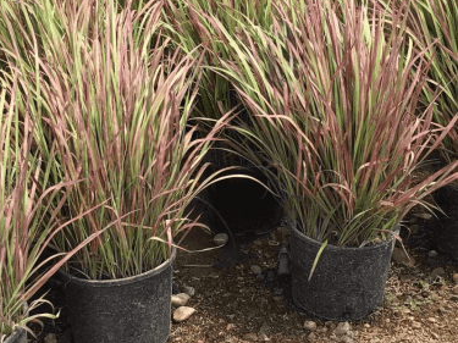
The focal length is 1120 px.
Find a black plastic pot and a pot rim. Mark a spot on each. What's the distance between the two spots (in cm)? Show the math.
Black plastic pot: pixel (338, 277), depth ≈ 274.8 cm
Pot rim: pixel (117, 281), depth ≈ 259.5 cm
Difference in the image plane ≈ 53.8 cm
Depth difference = 274.8 − 259.5 = 15.3 cm
Straight-line distance = √(difference in the image plane² + depth difference²) = √(53.8² + 15.3²) = 55.9 cm
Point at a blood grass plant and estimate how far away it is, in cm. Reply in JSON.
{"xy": [117, 133], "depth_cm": 252.1}
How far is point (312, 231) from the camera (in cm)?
278.7
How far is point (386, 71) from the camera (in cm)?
270.6
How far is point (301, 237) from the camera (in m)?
2.77
